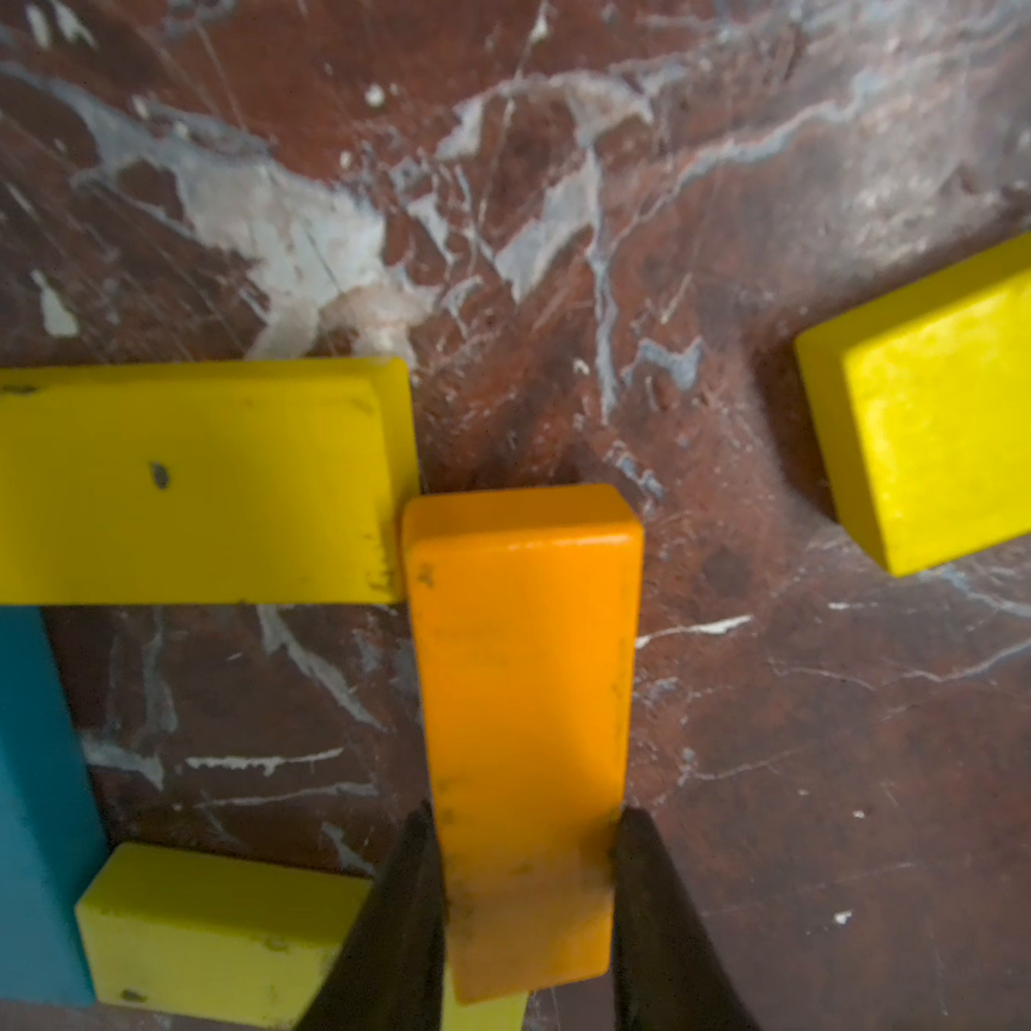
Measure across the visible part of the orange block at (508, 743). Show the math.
Actual span ≈ 2.8 cm
Endpoints: (427, 751), (627, 733)
Span in the image = sqrt((627 - 427)^2 + (751 - 733)^2) = 201 px
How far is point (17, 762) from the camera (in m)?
0.098
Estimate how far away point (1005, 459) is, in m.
0.069
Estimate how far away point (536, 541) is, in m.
0.068
